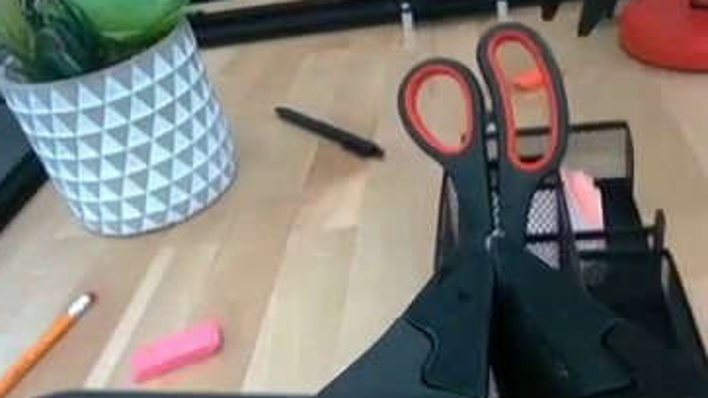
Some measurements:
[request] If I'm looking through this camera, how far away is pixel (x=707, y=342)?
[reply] 0.301m
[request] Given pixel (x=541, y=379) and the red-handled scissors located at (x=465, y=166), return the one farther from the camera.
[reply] the red-handled scissors located at (x=465, y=166)
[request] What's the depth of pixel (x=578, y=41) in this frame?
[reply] 0.587m
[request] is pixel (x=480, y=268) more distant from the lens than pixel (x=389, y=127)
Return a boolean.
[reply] false
